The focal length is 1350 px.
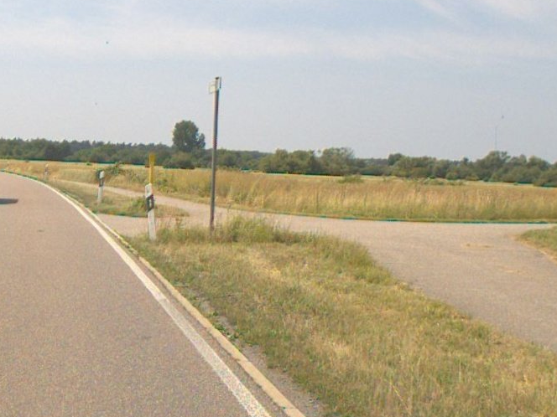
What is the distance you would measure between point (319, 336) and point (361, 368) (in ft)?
6.95

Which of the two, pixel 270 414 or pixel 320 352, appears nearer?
pixel 270 414

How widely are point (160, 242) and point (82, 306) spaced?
10.1 meters

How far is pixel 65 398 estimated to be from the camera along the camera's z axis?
8.53 m

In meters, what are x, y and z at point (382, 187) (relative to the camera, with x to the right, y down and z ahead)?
(4.23, -0.83, 57.09)

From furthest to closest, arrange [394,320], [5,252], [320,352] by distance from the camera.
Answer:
[5,252] > [394,320] > [320,352]

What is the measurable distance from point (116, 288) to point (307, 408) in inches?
284

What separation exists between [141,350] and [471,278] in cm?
1014

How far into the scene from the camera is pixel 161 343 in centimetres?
1131

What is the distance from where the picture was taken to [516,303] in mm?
16830

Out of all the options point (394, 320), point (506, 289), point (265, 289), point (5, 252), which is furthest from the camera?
point (5, 252)

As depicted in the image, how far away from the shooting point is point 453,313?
14845 mm

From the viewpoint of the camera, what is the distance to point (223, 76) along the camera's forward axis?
2471 cm

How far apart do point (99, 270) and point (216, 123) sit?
7.74 meters

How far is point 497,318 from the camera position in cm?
1516

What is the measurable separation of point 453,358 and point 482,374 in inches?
32.7

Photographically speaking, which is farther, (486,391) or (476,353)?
(476,353)

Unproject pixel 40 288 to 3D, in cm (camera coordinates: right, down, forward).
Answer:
(-274, 89, 1547)

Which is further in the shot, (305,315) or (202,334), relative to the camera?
(305,315)

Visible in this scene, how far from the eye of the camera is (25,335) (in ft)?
37.7

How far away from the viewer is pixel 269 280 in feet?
57.5

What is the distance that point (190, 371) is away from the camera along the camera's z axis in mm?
9782

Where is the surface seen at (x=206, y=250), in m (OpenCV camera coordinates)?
(-1.20, 0.67, 22.77)
